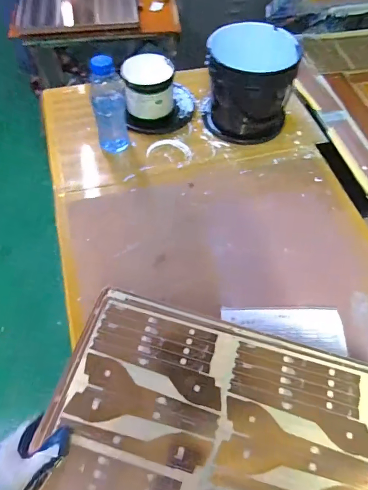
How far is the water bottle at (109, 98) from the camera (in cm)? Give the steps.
Edges: (103, 54), (113, 154)
Real size ≈ 21.8 cm
Size in pixels = √((113 − 103)² + (154 − 54)²) = 100 px
Focal length ≈ 350 px
Distance = focal length × real size ÷ size in pixels = 350 × 21.8 ÷ 100 = 76.3 cm
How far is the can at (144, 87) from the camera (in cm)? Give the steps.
Edges: (148, 53), (148, 121)
Real size ≈ 16.8 cm
Size in pixels = 121 − 53 = 68 px
Distance = focal length × real size ÷ size in pixels = 350 × 16.8 ÷ 68 = 86.5 cm
